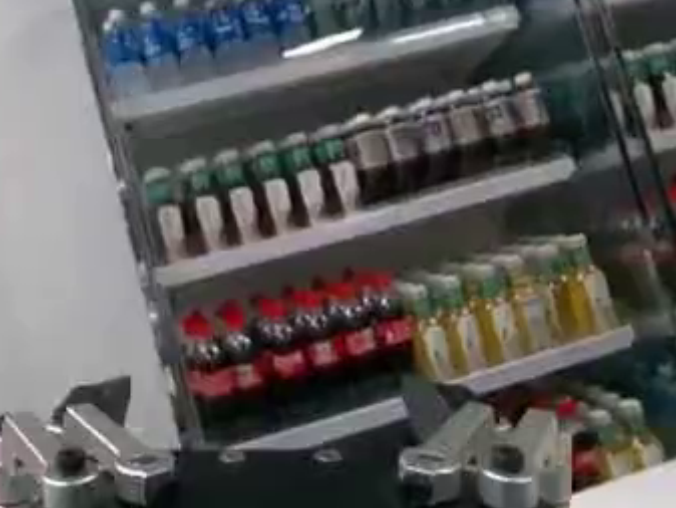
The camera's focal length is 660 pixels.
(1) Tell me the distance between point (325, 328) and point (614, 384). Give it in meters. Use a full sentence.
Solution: In the real scene, point (325, 328) and point (614, 384) are separated by 0.69 m, point to point.
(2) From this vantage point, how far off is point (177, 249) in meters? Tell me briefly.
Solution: The distance from the camera to point (177, 249) is 1.26 m.
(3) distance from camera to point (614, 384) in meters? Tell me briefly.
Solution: Judging by eye, point (614, 384) is 1.58 m from the camera.
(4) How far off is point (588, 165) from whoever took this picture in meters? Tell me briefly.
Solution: From the lens, point (588, 165) is about 1.45 m away.
